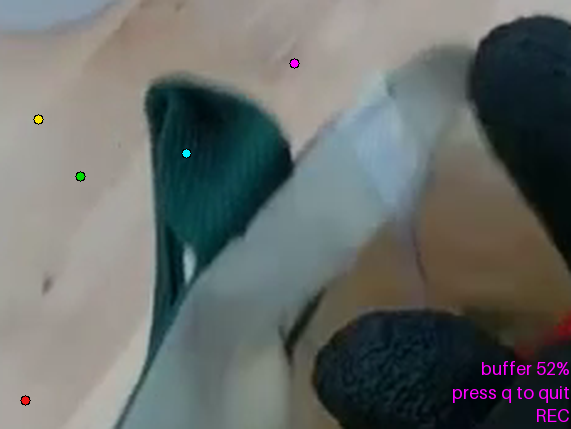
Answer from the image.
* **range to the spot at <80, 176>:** 335 mm.
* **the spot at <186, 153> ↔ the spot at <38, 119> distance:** 221 mm.
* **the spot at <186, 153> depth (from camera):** 148 mm.
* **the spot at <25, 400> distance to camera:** 290 mm.
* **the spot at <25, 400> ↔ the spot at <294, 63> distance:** 165 mm.
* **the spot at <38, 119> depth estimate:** 353 mm.
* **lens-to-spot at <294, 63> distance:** 348 mm.
